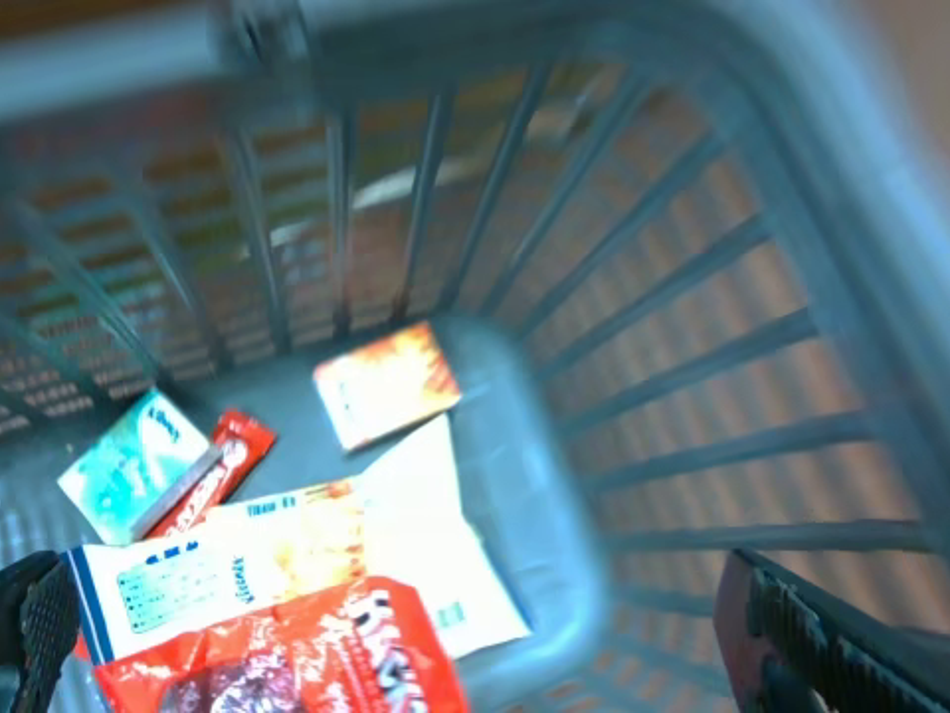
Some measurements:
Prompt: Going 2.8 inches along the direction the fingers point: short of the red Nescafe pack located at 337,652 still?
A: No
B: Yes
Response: B

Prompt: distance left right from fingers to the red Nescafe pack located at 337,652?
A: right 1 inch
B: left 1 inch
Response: B

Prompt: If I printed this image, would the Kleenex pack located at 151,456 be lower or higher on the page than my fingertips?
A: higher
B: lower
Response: A

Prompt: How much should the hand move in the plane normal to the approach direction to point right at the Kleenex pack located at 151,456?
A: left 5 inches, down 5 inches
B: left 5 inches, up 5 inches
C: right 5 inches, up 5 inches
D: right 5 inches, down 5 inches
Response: A

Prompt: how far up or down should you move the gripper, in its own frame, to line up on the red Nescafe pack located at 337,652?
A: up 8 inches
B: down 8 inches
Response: B

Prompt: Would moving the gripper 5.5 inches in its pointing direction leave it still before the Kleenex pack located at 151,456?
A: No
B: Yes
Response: B

